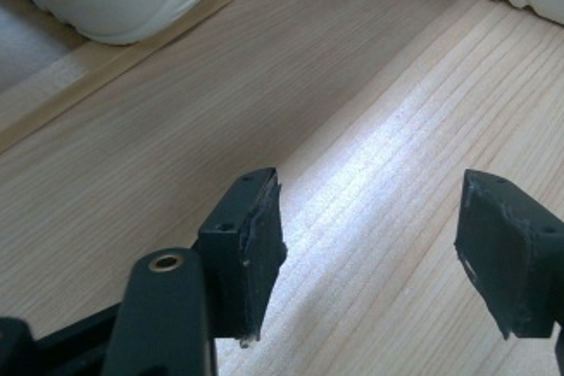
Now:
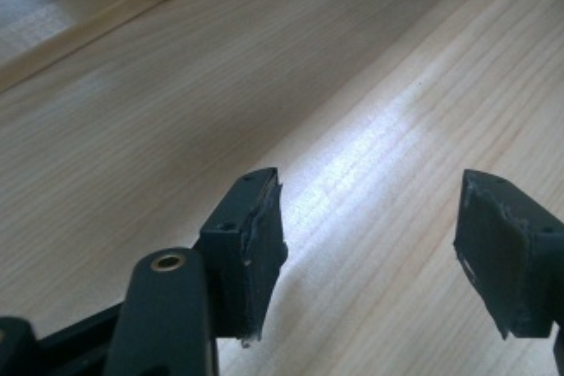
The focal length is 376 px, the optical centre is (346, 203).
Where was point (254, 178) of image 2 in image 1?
on the gripper
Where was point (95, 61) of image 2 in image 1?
[98, 110]
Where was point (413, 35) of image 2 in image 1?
[391, 69]
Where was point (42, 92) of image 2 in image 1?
[50, 141]
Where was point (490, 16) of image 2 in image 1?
[466, 46]
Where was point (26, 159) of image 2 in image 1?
[37, 205]
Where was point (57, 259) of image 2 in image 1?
[64, 297]
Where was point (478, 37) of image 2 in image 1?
[454, 68]
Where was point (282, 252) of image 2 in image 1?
on the gripper
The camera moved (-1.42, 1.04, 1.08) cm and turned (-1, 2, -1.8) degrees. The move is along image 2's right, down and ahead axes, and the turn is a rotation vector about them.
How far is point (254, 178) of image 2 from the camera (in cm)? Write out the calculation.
Match in image 1: it moves with the camera, so can't triangulate
Depth ≈ 10.0 cm
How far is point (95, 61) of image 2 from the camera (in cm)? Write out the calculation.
Match in image 1: (98, 110)
Lens distortion: small
Without the rotation = (98, 110) rotated by (1, -2, 1.8) degrees = (81, 92)
Disparity in y = 92 - 61 = 31 px
Pixels from centre = 92 - 203 = -111 px
Depth = (focal length * move down - pixels from centre * move ahead) / disparity = (376 * 1.04 - (-111) * 1.08) / 31 = (391.04 - (-119.88)) / 31 = 510.92 / 31 = 16.5 cm
